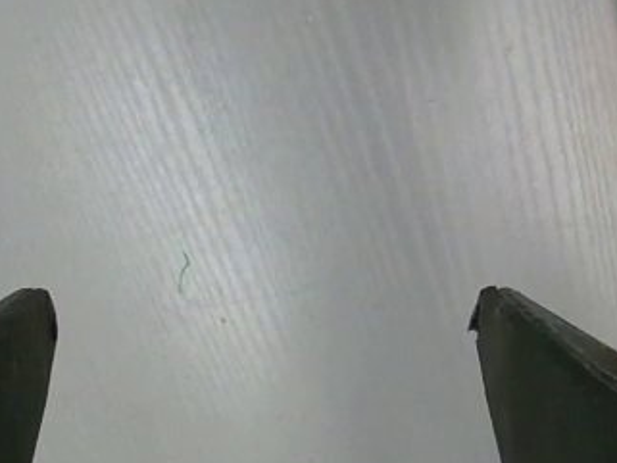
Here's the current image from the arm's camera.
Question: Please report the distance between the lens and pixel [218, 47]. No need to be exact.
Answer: 11 in.

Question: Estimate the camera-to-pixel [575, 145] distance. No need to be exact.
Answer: 11 in.

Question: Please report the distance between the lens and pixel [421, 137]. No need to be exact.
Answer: 11 in.

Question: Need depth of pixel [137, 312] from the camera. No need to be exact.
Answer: 12 in.

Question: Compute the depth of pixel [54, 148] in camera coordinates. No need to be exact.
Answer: 11 in.

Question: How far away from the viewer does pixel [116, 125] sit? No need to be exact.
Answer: 11 in.

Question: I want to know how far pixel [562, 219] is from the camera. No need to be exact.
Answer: 11 in.

